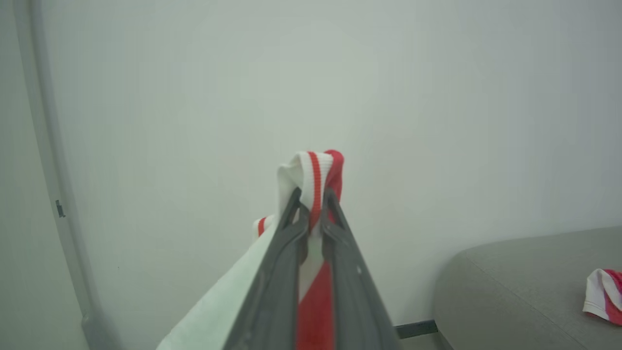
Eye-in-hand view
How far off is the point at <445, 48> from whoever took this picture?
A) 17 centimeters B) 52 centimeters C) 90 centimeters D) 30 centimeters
B
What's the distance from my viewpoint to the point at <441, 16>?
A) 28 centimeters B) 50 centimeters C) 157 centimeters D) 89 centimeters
B
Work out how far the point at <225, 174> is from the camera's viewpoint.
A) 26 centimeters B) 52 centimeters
B
